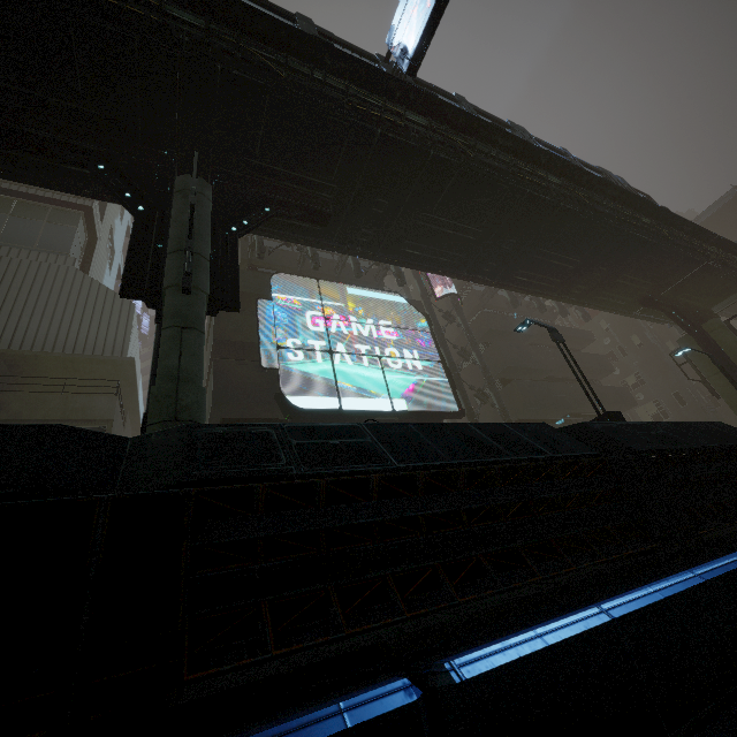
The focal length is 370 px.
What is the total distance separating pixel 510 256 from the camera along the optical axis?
15.6 metres

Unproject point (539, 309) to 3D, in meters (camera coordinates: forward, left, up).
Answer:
(26.56, -12.33, 4.27)

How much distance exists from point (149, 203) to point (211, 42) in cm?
380

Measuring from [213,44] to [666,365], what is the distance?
123 feet

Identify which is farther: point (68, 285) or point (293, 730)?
point (68, 285)

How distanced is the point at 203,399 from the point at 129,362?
14689 mm

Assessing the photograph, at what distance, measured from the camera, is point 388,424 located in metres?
4.48

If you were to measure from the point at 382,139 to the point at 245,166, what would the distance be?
3.96 m

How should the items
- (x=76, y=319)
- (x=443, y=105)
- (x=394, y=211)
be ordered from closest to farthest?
(x=443, y=105)
(x=394, y=211)
(x=76, y=319)

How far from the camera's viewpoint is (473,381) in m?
25.6

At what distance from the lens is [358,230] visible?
42.5 ft

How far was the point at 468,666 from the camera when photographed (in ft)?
7.48

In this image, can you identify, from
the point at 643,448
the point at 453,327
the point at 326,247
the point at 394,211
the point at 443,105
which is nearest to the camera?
the point at 643,448

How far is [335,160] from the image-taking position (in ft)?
35.3

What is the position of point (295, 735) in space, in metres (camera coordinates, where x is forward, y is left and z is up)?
(1.78, 0.35, -1.77)

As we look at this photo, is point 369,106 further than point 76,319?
No

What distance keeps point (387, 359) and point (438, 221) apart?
23.9 ft

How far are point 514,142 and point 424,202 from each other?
3479 millimetres

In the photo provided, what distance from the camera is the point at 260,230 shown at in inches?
479

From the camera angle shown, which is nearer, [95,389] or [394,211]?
[394,211]

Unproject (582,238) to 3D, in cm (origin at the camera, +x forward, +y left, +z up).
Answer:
(1562, -906, 549)

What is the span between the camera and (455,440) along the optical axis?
14.5ft

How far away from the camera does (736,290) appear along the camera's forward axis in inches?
869
